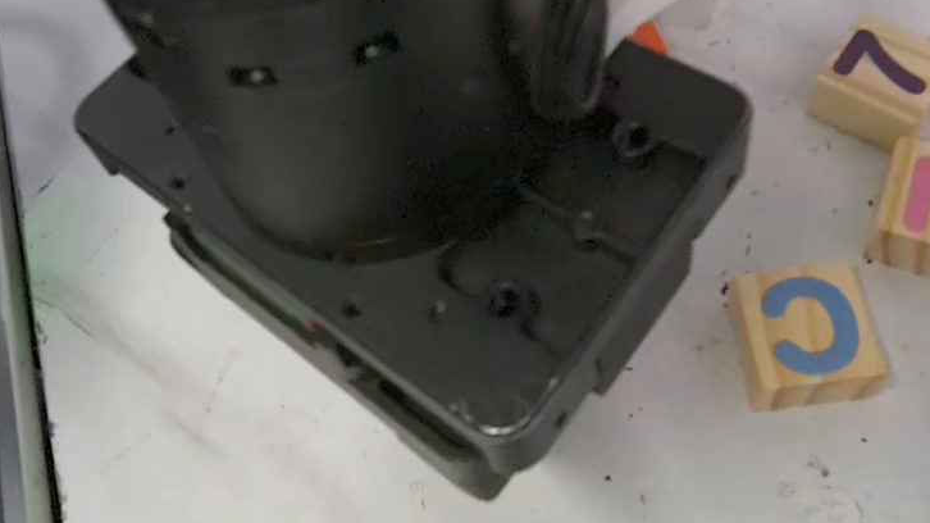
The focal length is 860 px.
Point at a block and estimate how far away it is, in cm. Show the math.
Position in the image: (801, 318)
Edge pixels: (737, 345), (873, 327)
Size in pixels = √((873 − 737)² + (345 − 327)²) = 137 px
Actual size ≈ 3.2 cm
Depth = focal length × actual size ÷ size in pixels = 860 × 3.2 ÷ 137 = 20.1 cm
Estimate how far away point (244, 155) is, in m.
0.110
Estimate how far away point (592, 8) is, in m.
0.109
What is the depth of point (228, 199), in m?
0.128
